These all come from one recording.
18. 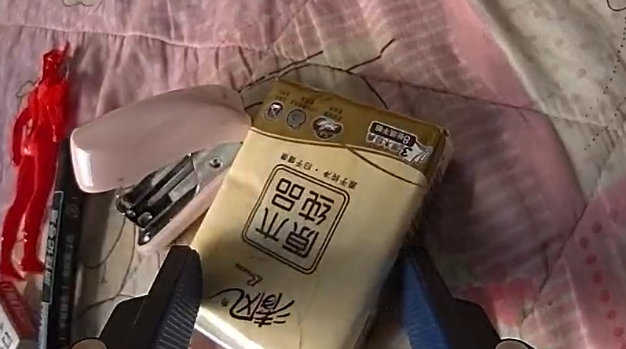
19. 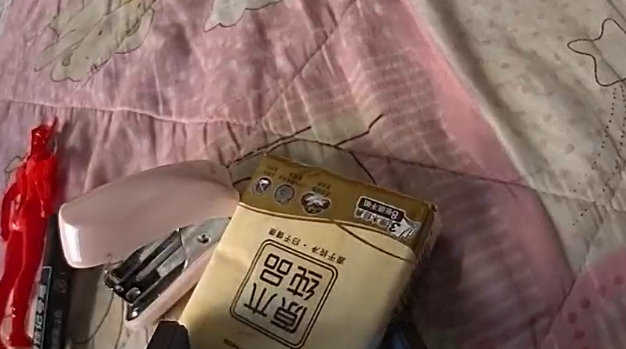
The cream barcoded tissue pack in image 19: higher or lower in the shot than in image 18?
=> lower
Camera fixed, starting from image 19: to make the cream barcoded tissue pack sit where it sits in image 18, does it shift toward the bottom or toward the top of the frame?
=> toward the top
